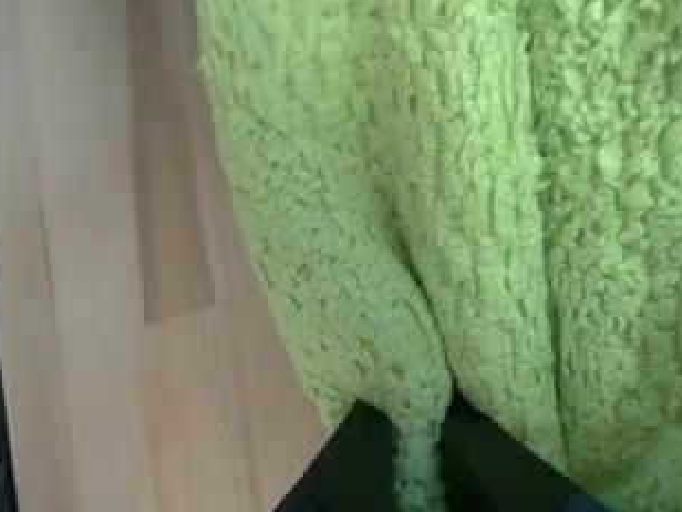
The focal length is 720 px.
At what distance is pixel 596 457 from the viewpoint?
0.10 metres

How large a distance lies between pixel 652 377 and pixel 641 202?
0.074 feet

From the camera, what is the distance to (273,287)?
0.346ft

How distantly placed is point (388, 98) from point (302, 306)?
31 mm

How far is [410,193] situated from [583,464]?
0.143ft

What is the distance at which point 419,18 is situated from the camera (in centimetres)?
9.5

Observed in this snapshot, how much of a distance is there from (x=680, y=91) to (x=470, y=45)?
26 millimetres

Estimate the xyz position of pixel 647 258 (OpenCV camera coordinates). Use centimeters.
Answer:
(3.9, 0.0, 9.1)

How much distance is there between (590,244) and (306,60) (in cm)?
4.7

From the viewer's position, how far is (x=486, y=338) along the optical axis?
0.310 feet

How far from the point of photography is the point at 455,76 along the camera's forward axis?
9.4cm

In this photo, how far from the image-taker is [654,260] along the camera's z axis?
3.56 inches

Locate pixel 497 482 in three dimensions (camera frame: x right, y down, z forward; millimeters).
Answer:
(17, 24, 75)

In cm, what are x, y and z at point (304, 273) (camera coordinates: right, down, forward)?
(-0.5, 0.3, 10.3)

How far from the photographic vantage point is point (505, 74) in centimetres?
9.4

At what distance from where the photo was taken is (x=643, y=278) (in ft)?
0.30

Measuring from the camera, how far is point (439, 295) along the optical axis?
0.318 feet
